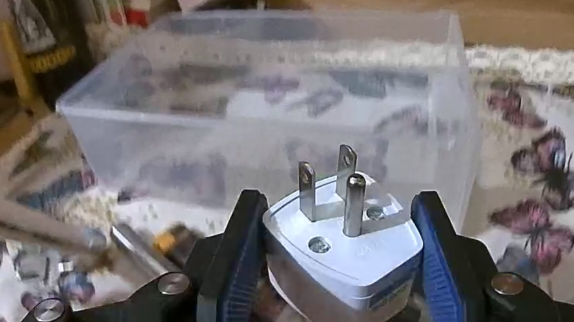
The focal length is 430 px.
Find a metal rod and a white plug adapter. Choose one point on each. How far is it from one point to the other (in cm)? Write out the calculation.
Metal rod: pixel (356, 186), depth ≈ 10.7 cm
White plug adapter: pixel (345, 248), depth ≈ 10.4 cm
Gap across the image ≈ 1.6 cm
Depth gap = 10.7 - 10.4 = 0.3 cm
Straight-line distance = √(gap across the image² + depth gap²) = √(1.6² + 0.3²) = 1.6 cm
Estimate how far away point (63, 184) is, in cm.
27.7
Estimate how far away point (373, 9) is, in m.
0.470
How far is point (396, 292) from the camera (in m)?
0.104
